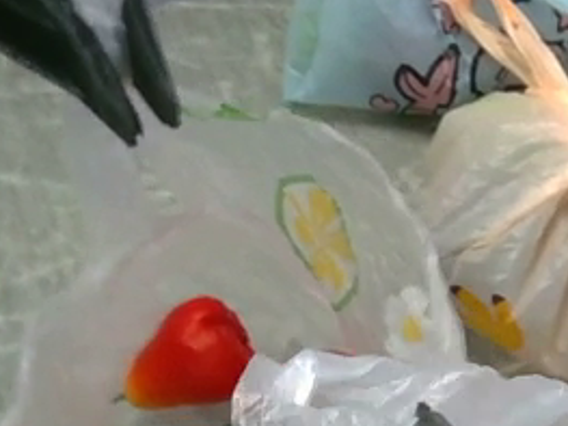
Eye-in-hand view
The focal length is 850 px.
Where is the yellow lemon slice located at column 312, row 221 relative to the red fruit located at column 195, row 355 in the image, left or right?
Right.
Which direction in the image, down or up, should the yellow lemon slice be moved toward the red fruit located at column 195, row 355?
Down.
